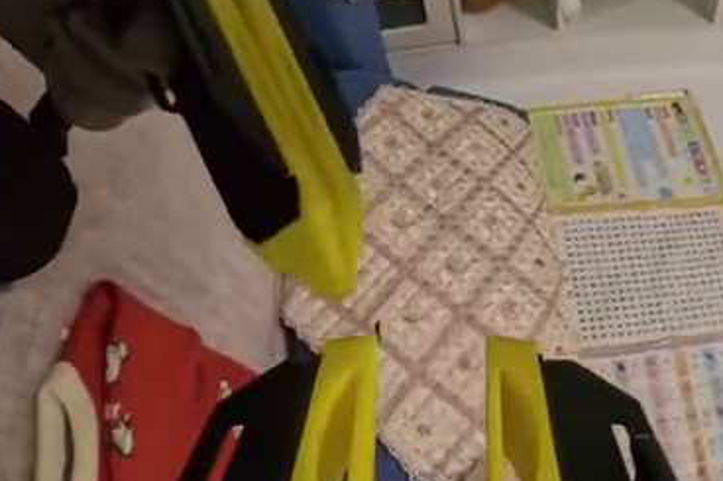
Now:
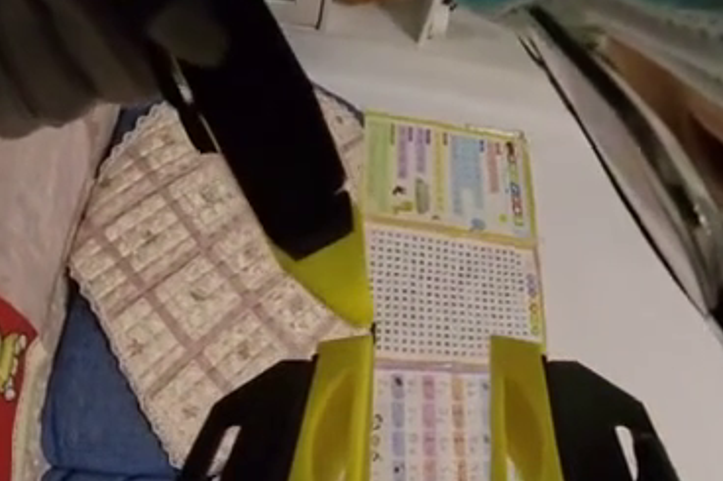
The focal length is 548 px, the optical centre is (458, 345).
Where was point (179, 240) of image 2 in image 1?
[382, 270]
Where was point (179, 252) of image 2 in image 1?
[384, 281]
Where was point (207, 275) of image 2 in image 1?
[415, 297]
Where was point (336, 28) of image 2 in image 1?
[476, 38]
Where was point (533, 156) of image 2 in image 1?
[703, 109]
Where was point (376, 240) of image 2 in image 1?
[568, 231]
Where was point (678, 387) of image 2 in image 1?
out of view
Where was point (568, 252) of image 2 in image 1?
out of view
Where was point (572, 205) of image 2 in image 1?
out of view
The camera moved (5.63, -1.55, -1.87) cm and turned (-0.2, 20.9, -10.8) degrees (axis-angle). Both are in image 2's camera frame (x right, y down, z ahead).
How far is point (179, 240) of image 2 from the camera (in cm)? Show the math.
Match in image 1: (382, 270)
Lens distortion: too large to triangulate
Depth by eye ≈ 111.1 cm
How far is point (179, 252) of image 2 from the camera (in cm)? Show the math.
Match in image 1: (384, 281)
Lens distortion: too large to triangulate
Depth by eye ≈ 110.9 cm
